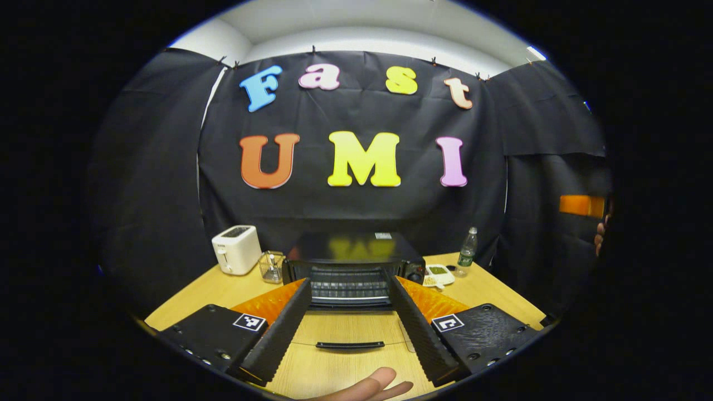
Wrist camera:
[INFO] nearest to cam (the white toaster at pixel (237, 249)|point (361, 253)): point (361, 253)
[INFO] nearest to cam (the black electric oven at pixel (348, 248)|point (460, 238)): black electric oven at pixel (348, 248)
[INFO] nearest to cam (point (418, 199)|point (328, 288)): point (328, 288)
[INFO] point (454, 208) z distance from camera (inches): 31.0
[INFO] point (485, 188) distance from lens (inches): 30.3
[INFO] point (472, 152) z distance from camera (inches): 29.2
